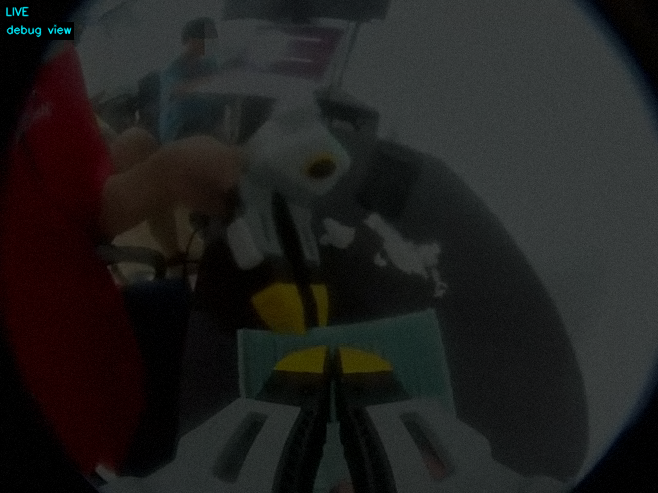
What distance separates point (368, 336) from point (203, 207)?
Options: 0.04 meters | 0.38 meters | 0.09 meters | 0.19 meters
0.19 meters
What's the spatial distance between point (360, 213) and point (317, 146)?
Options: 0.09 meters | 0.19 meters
0.19 meters
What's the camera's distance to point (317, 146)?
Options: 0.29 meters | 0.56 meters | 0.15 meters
0.15 meters
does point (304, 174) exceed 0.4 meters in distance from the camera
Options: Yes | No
No
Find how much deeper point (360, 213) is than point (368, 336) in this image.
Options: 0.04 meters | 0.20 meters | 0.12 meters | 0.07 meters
0.20 meters
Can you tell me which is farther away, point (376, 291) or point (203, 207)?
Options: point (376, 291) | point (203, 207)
point (376, 291)
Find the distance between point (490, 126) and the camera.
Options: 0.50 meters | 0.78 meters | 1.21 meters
0.50 meters
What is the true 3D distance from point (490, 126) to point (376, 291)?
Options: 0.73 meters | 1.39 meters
0.73 meters
